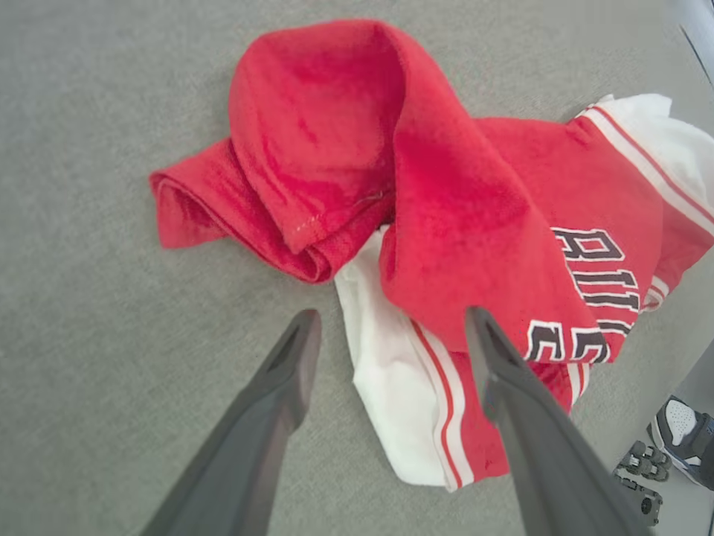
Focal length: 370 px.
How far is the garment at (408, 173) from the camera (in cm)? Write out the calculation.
Actual span ≈ 23.0 cm
Edges: (260, 38), (613, 360)
Apparent span = √((613 − 260)² + (360 − 38)²) = 478 px
Distance from the camera = focal length × actual span / apparent span = 370 × 23.0 / 478 = 17.8 cm
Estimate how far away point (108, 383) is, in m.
0.151
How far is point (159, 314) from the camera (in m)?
0.162
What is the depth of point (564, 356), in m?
0.175
